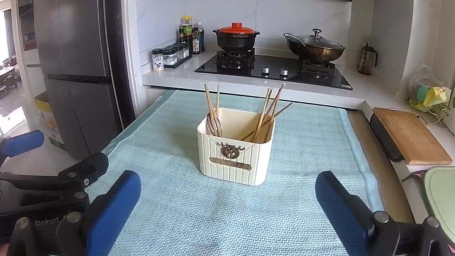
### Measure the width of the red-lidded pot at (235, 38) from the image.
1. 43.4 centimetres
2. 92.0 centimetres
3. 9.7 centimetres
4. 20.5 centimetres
4.

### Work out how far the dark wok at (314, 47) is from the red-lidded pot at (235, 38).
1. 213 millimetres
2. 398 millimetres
2.

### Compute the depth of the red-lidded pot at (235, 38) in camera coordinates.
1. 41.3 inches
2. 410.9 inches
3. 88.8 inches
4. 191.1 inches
1.

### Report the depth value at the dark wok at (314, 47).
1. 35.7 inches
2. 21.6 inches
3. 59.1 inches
1.

